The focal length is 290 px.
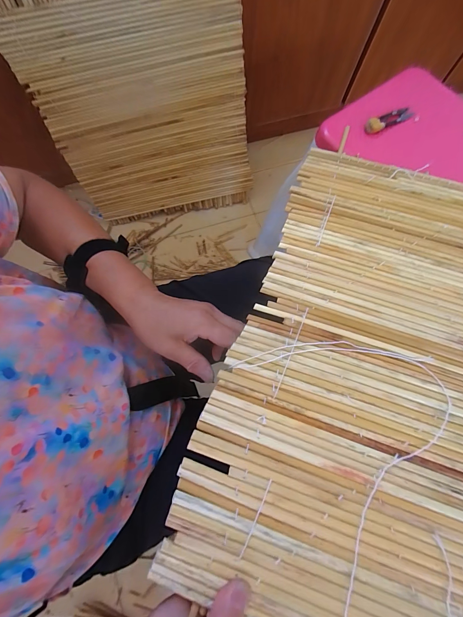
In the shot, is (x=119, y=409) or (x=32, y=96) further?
(x=32, y=96)

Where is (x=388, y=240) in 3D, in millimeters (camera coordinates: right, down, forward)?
(161, -72, 291)

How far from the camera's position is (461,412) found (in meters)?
0.243

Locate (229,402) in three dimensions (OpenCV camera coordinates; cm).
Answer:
(-0.2, 7.6, 24.6)

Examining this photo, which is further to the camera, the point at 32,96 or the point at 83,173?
the point at 83,173

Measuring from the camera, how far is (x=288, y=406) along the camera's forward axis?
245mm

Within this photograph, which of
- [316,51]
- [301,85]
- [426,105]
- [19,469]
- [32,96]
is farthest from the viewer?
[301,85]

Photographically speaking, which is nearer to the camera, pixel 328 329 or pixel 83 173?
pixel 328 329

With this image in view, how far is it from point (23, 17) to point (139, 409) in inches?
25.73

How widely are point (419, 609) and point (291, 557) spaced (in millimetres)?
87

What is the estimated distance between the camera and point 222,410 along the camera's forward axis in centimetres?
24.5

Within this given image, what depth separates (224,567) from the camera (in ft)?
0.716

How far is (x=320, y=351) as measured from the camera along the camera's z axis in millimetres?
257

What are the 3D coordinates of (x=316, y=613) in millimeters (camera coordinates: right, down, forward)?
(57, 202, 210)

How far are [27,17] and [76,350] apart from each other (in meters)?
0.580

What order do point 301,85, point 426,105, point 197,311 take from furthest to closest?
point 301,85 → point 426,105 → point 197,311

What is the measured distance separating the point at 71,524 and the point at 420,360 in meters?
0.322

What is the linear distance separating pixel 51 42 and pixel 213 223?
522 millimetres

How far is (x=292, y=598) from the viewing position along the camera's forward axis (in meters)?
0.212

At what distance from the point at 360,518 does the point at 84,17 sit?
79.2cm

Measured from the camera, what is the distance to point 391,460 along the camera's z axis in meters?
0.233

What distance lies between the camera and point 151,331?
298 millimetres

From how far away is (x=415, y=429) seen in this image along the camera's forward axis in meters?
0.240
